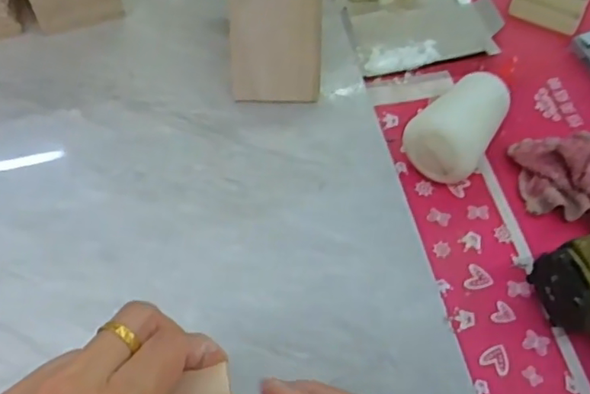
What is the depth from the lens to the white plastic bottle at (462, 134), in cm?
50.9
